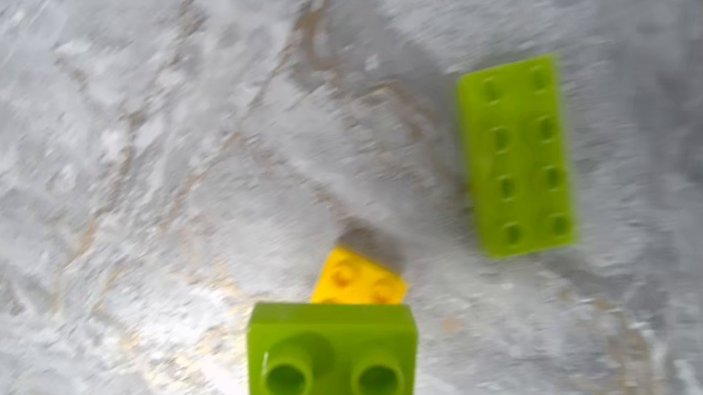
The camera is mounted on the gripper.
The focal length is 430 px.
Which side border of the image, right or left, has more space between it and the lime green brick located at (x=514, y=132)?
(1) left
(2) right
(1) left
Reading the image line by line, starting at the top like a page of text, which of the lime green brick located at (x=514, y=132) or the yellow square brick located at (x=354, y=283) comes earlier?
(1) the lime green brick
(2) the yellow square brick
(1) the lime green brick
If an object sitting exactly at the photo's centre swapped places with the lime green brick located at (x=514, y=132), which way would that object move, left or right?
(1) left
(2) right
(2) right
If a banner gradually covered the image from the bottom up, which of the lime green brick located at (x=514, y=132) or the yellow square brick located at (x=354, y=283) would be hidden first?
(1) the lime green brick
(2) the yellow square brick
(2) the yellow square brick
